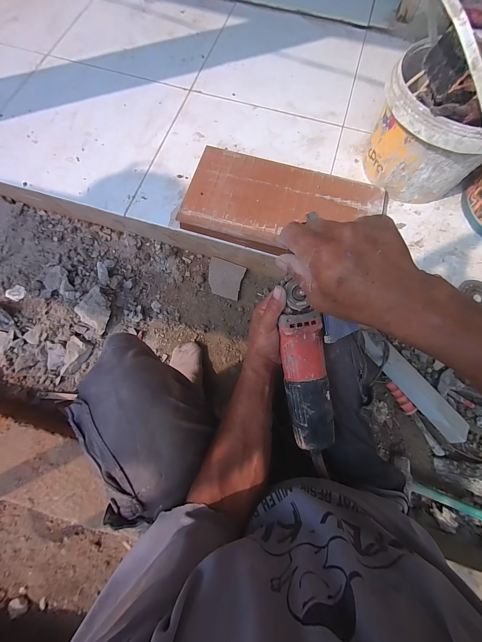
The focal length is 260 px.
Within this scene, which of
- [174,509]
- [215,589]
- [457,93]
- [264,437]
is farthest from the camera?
[457,93]

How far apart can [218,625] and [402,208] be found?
2.833 ft

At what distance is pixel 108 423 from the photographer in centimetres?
27.7

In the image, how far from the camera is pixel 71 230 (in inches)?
31.33

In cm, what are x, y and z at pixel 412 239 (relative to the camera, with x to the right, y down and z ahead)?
(46.4, -22.3, 65.9)

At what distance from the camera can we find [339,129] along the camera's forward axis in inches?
29.93

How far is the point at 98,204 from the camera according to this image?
2.258 feet

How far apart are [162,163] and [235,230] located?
13.17 inches

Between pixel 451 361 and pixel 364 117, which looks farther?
pixel 364 117

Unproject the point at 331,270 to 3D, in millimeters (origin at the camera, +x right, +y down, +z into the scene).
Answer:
(69, -39, 188)

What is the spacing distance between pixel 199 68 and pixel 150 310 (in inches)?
33.36

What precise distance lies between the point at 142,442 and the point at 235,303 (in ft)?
1.68

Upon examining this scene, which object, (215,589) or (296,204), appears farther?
(296,204)

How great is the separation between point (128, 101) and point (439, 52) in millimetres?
839

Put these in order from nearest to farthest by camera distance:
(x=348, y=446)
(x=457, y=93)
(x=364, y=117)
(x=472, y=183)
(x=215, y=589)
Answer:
(x=215, y=589) → (x=348, y=446) → (x=457, y=93) → (x=472, y=183) → (x=364, y=117)

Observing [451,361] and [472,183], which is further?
[472,183]

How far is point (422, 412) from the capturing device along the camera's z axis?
65.0cm

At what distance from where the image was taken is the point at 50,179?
712 mm

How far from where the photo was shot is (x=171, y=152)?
2.423 ft

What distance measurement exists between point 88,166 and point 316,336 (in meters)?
0.80

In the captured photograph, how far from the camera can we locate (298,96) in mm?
795

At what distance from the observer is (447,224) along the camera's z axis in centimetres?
67.3

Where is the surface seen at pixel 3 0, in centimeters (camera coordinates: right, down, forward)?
(-88.0, -120.1, 92.5)
